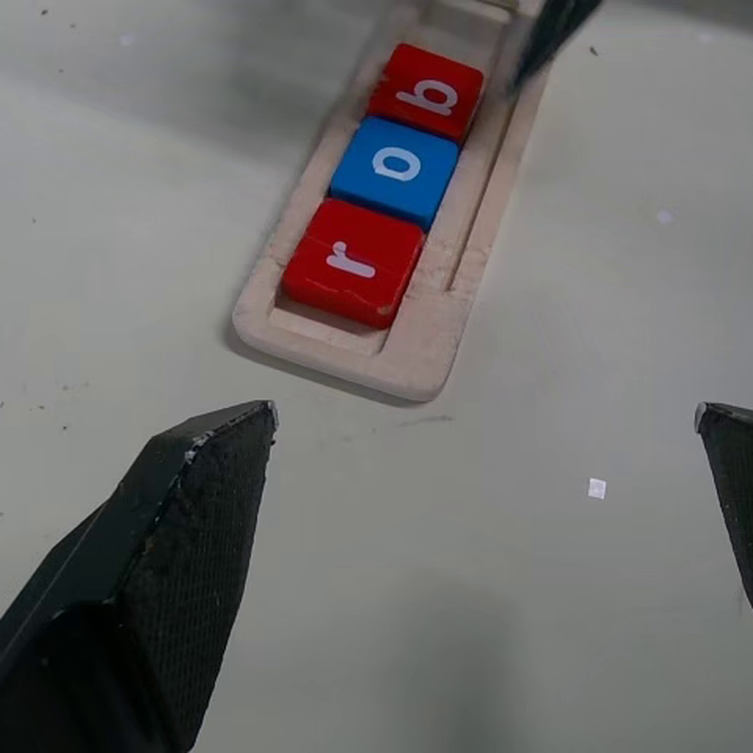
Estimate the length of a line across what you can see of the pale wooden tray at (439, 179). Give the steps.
Actual size ≈ 6.1 cm
Endpoints: (320, 131), (505, 206)
Apparent size = √((505 − 320)² + (206 − 131)²) = 200 px
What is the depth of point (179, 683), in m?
0.067
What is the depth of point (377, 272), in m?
0.166
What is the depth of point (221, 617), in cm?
7.9
